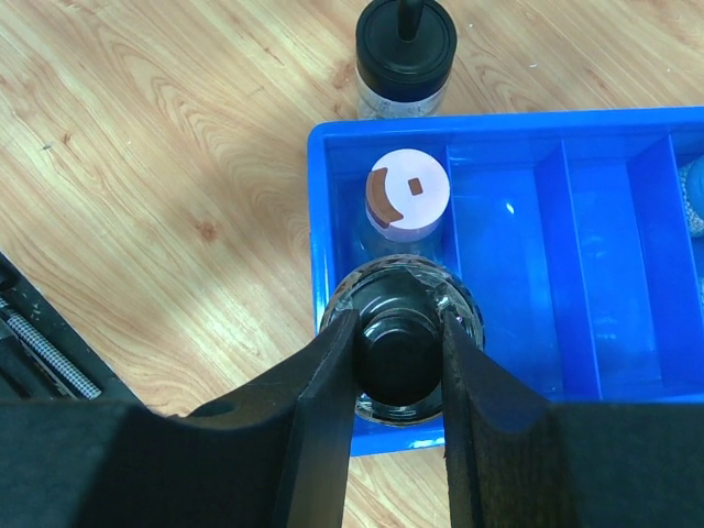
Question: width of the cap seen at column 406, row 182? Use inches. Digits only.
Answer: 1.8

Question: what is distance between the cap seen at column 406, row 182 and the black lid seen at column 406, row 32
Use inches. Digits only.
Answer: 3.5

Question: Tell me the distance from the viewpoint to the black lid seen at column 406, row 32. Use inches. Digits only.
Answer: 10.7

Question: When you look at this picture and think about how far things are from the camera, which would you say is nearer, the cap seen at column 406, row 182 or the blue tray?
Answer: cap

